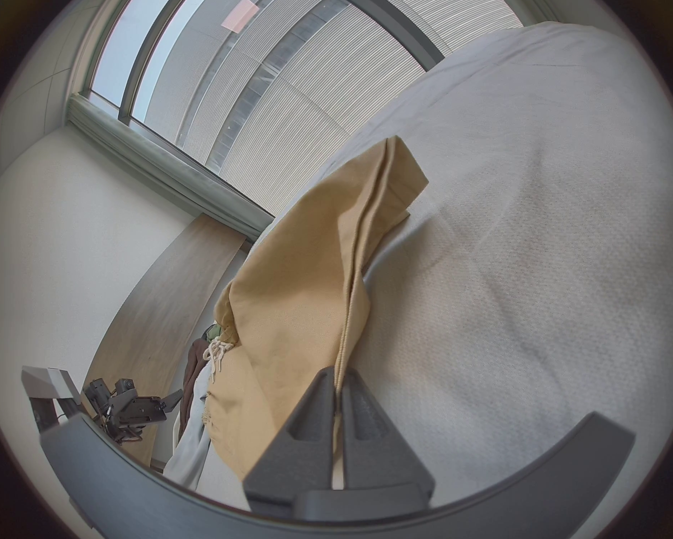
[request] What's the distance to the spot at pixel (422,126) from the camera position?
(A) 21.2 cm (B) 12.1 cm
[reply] (A)
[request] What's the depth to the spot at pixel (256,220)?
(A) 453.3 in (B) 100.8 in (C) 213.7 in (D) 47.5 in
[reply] (D)
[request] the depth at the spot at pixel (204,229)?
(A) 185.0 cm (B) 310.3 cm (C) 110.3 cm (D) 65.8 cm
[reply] (C)
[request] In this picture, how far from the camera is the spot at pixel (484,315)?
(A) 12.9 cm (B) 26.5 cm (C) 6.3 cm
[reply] (C)
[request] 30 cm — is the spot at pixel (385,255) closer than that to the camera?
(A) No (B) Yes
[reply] (B)
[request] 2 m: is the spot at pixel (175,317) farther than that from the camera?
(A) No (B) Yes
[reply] (A)
